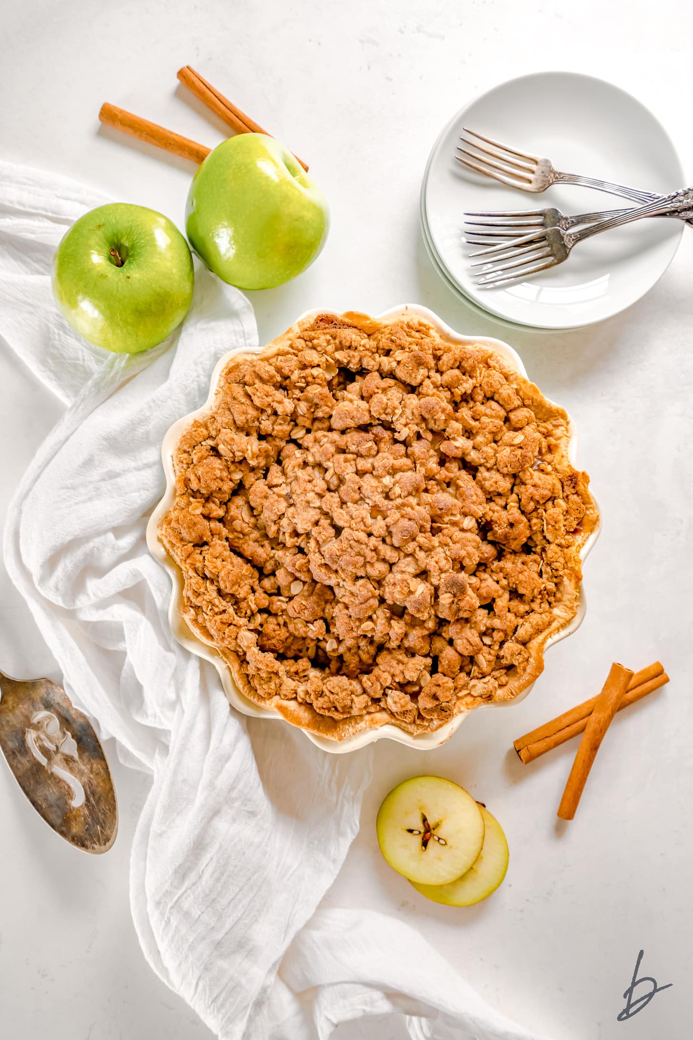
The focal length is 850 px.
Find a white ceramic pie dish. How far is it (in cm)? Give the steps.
Location: (218, 660)
Edges: (305, 734), (377, 316)
Apparent size = sqrt((377 - 305)**2 + (734 - 316)**2) = 424 px
Real size ~ 23.2 cm
Depth = focal length * real size / apparent size = 850 * 23.2 / 424 = 46.5 cm
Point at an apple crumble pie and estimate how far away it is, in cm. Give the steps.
Location: (377, 525)
Edges: (206, 413), (546, 638)
Apparent size = sqrt((546 - 206)**2 + (638 - 413)**2) = 408 px
Real size ~ 21.8 cm
Depth = focal length * real size / apparent size = 850 * 21.8 / 408 = 45.4 cm
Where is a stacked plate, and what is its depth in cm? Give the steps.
Location: (572, 148)
Edges: (527, 325), (583, 77)
Apparent size = sqrt((583 - 527)**2 + (325 - 77)**2) = 254 px
Real size ~ 15.9 cm
Depth = focal length * real size / apparent size = 850 * 15.9 / 254 = 53.2 cm
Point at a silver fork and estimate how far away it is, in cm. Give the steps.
Location: (530, 168)
Edges: (457, 150), (661, 197)
Apparent size = sqrt((661 - 457)**2 + (197 - 150)**2) = 209 px
Real size ~ 13.1 cm
Depth = focal length * real size / apparent size = 850 * 13.1 / 209 = 53.3 cm
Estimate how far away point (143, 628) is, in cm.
49.7
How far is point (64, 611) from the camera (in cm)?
51.8
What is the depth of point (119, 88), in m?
0.550
